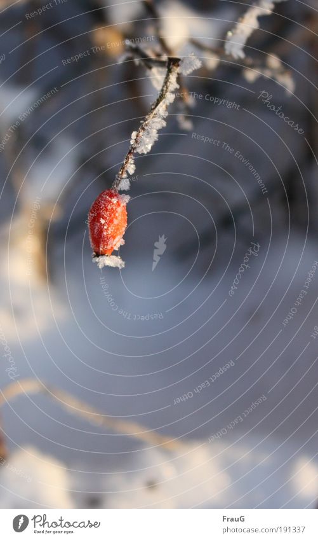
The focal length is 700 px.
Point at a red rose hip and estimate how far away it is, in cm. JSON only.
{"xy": [108, 226], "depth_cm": 16.8}
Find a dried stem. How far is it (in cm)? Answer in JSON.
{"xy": [147, 120], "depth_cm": 17.4}
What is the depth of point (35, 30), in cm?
17.2
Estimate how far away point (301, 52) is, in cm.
17.3
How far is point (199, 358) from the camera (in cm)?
18.0
